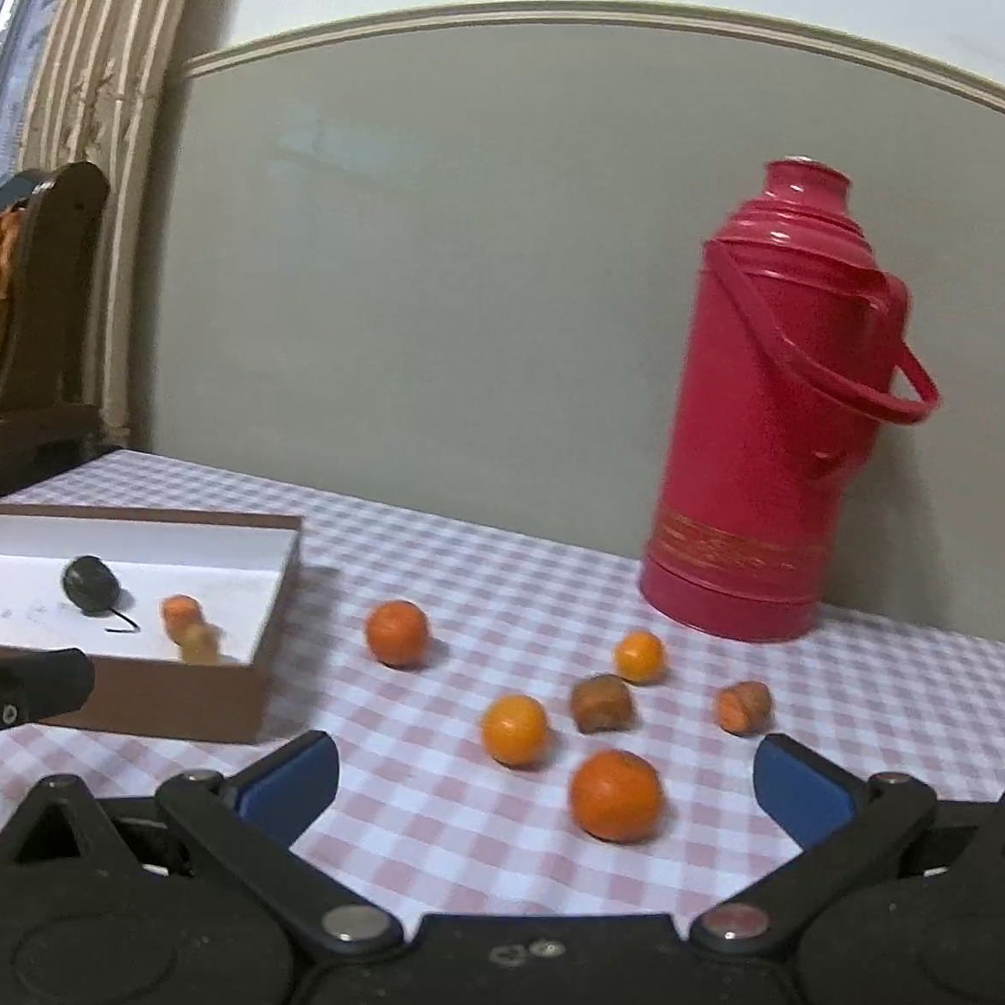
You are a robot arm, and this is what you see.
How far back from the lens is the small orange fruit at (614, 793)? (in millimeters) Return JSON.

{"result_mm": 258}

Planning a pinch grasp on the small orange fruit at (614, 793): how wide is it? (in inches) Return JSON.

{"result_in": 1.6}

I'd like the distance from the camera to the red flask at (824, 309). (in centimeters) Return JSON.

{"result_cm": 38.0}

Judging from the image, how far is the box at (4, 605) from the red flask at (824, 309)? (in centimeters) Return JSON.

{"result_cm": 60.8}

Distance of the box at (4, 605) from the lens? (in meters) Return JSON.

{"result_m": 0.333}

